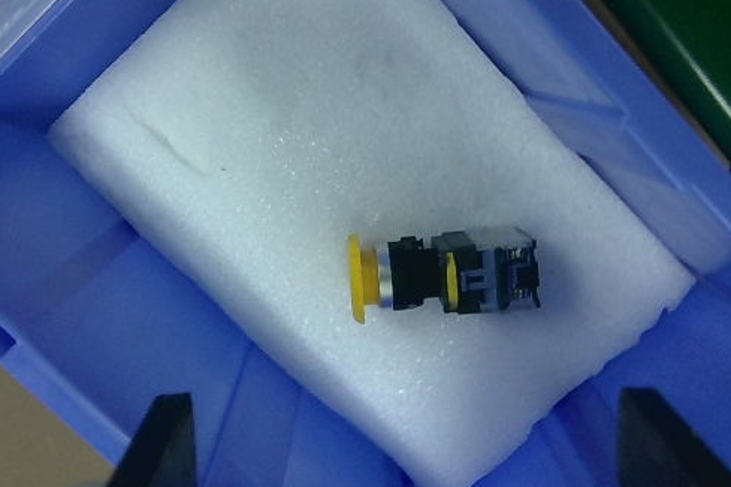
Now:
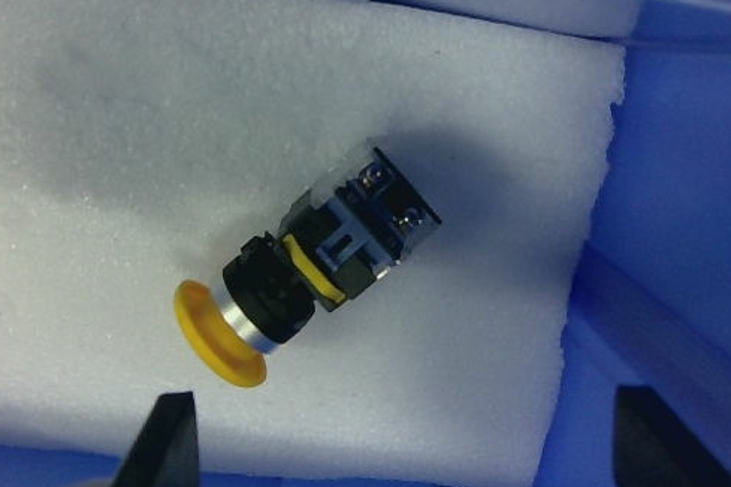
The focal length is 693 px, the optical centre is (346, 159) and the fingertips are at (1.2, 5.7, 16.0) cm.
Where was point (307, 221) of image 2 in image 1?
[468, 253]
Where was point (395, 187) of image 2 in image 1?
[527, 269]
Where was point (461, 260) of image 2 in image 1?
[514, 335]
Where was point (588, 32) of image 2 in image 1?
[683, 256]
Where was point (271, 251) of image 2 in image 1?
[435, 255]
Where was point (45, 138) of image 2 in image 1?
[334, 91]
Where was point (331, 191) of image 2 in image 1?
[492, 246]
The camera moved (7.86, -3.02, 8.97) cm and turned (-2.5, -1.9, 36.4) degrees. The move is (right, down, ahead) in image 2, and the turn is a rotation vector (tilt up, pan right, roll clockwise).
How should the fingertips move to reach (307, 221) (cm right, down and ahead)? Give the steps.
Same point in image 1: (468, 253)
Lens distortion: small
With the camera's turn undone = (468, 253) rotated by (2.5, 1.9, -36.4) degrees = (513, 127)
Disparity in x = 513 - 307 = 206 px
Pixels from centre = 513 - 346 = 167 px
Depth = (focal length · move right - pixels from centre · move ahead) / disparity = (693 · 7.86 - 167 · 8.97) / 206 = (5446.98 - 1497.99) / 206 = 3948.99 / 206 = 19.2 cm
Right of the camera = (x - centre x) · depth / focal length = (307 - 346) · 19.2 / 693 = -1.1 cm
Down from the camera = (y - centre y) · depth / focal length = (221 - 159) · 19.2 / 693 = 1.7 cm
Offset = (right, down, depth) - fingertips = (-1.1, 1.7, 19.2) - (1.2, 5.7, 16.0) = (-2.3, -4.0, 3.2) cm
Is that point where the fingertips would close? no
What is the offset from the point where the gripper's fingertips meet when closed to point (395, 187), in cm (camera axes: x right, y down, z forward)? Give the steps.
Same point in image 1: (527, 269)
Lens distortion: small
With the camera's turn undone = (527, 269) rotated by (2.5, 1.9, -36.4) degrees = (571, 104)
Disparity in x = 571 - 395 = 176 px
Pixels from centre = 571 - 346 = 225 px
Depth = (focal length · move right - pixels from centre · move ahead) / disparity = (693 · 7.86 - 225 · 8.97) / 176 = (5446.98 - 2018.25) / 176 = 3428.73 / 176 = 19.5 cm
Right of the camera = (x - centre x) · depth / focal length = (395 - 346) · 19.5 / 693 = 1.4 cm
Down from the camera = (y - centre y) · depth / focal length = (187 - 159) · 19.5 / 693 = 0.8 cm
Offset = (right, down, depth) - fingertips = (1.4, 0.8, 19.5) - (1.2, 5.7, 16.0) = (0.2, -4.9, 3.5) cm
Is that point where the fingertips would close? no
